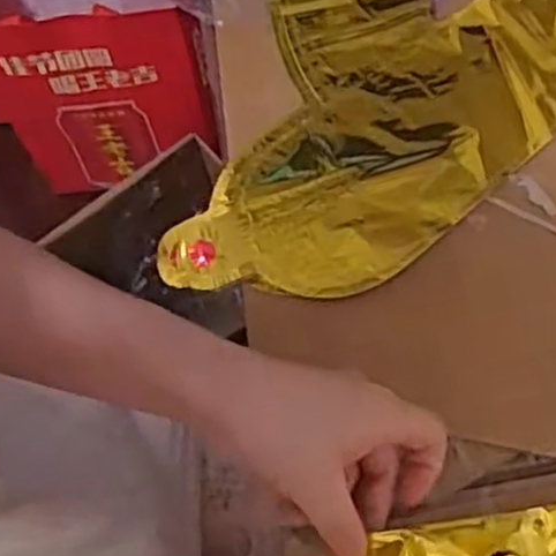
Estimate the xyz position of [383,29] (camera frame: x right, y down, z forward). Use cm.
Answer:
(6.7, -15.7, 49.4)

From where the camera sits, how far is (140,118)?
1156 millimetres

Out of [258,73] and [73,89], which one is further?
[73,89]

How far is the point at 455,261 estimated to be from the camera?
1.418 feet

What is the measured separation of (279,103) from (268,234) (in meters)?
0.090

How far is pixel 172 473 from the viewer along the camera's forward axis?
535mm

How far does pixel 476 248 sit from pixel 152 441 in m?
0.250

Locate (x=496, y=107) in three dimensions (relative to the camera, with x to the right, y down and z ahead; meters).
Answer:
(0.130, -0.102, 0.464)

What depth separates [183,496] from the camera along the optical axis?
1.742 ft

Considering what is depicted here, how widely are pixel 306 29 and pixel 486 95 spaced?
0.121m

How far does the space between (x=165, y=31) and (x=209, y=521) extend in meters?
0.678

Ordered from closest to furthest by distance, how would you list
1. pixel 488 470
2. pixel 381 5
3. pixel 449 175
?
1. pixel 488 470
2. pixel 449 175
3. pixel 381 5

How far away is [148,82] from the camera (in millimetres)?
1090

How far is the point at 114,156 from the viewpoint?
126.5 cm

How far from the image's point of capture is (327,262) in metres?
0.438

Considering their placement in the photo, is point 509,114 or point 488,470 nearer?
point 488,470

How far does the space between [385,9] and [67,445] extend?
13.54 inches

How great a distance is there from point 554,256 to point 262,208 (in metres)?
0.164

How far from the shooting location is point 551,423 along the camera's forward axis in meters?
0.402

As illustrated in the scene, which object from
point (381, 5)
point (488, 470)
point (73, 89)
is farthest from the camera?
point (73, 89)

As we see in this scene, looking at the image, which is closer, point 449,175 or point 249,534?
point 449,175

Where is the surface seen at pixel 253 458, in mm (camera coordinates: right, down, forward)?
(-10, 78, 353)

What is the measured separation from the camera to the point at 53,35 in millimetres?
1003
